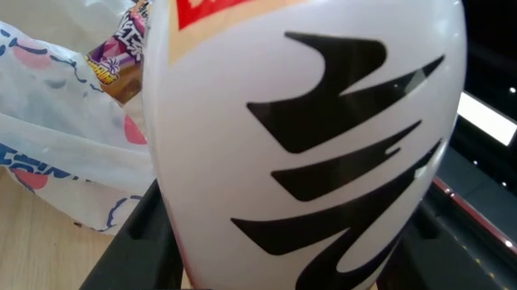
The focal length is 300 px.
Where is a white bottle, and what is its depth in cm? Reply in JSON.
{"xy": [302, 89], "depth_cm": 5.1}
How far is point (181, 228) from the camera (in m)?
0.07
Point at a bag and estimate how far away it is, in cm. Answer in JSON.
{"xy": [49, 129], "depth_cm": 15.3}
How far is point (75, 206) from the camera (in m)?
0.21
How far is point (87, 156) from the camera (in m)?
0.17
